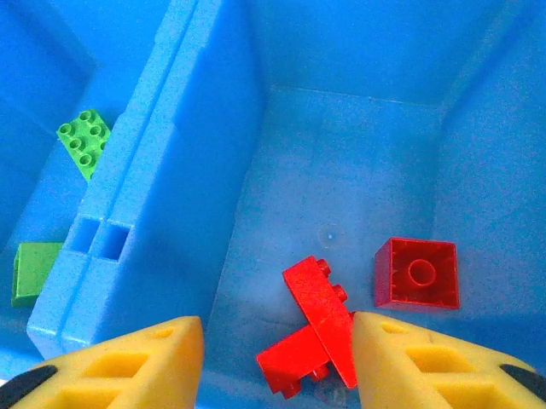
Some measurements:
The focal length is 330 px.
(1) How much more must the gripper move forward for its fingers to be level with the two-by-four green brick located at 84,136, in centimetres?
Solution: 16.2 centimetres from the fingertips.
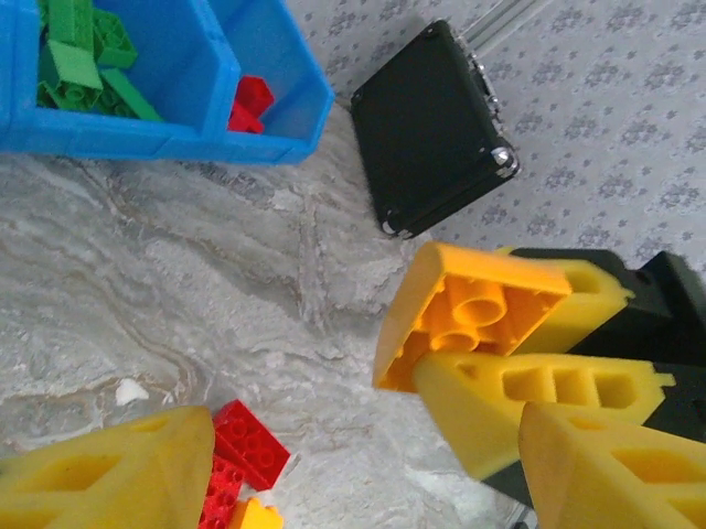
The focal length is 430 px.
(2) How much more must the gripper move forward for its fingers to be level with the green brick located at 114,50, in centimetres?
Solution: 36.6 centimetres from the fingertips.
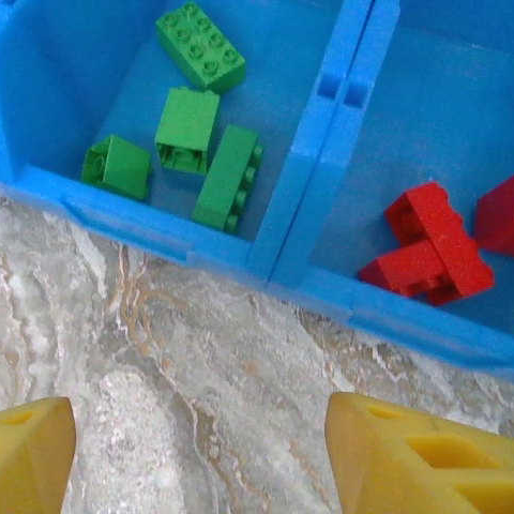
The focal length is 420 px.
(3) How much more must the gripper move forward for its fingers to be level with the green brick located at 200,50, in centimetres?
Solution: 23.4 centimetres from the fingertips.
